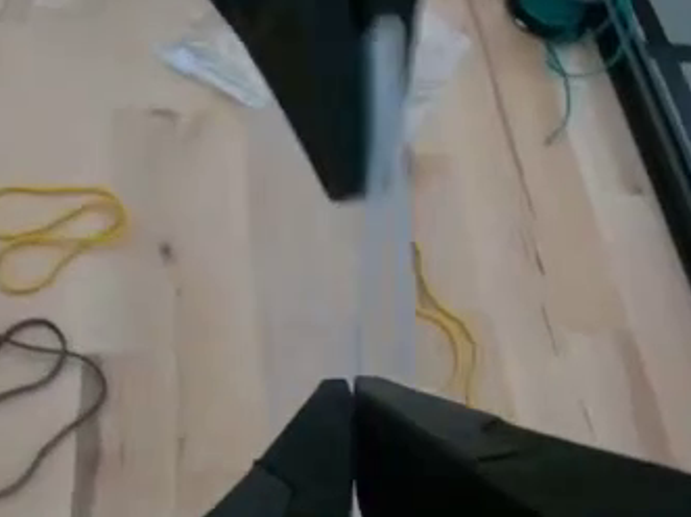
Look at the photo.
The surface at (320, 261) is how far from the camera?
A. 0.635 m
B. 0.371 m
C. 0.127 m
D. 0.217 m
B
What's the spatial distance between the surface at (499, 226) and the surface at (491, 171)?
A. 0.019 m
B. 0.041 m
B
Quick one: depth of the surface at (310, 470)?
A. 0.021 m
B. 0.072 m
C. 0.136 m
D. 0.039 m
B
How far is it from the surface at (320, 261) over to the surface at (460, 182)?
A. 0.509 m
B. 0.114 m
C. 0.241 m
B
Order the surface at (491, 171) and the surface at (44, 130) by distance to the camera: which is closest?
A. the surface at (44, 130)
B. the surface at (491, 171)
A
